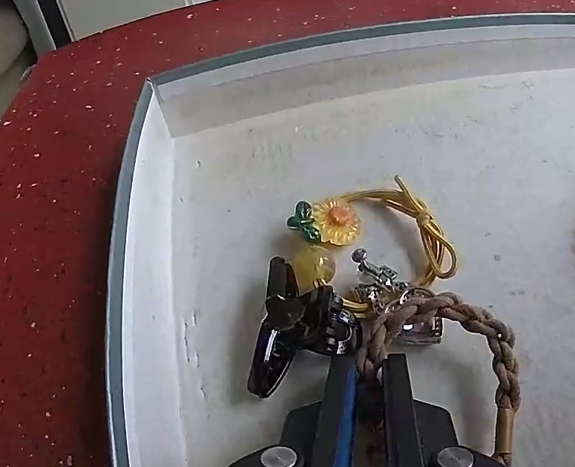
Q: is the white tray near (x=144, y=205) closer than 0.4m to the camera
[A] Yes
[B] No
A: A
Q: Measure the straight-line distance from the spot at (x=432, y=223) to the spot at (x=18, y=392).
[A] 0.087m
[B] 0.045m
[C] 0.169m
[D] 0.327m
A: C
Q: Give me the range from the camera to the spot at (x=226, y=113).
[A] 0.209m
[B] 0.451m
A: A
Q: How far into the scene is the spot at (x=183, y=132), counting from the camera?
[A] 0.448m
[B] 0.101m
[C] 0.213m
[D] 0.048m
A: C
Q: Quick one: depth of the spot at (x=432, y=223)?
[A] 0.045m
[B] 0.146m
[C] 0.081m
A: B
